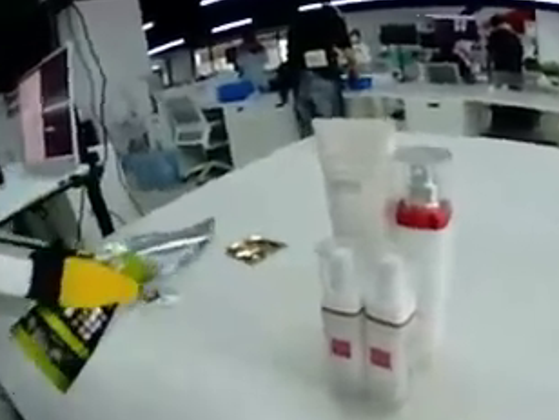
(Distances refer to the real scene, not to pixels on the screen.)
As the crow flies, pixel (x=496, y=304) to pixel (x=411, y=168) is 19 cm.
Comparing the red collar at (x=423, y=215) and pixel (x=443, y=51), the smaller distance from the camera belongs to the red collar at (x=423, y=215).
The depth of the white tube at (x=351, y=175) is 26 cm.
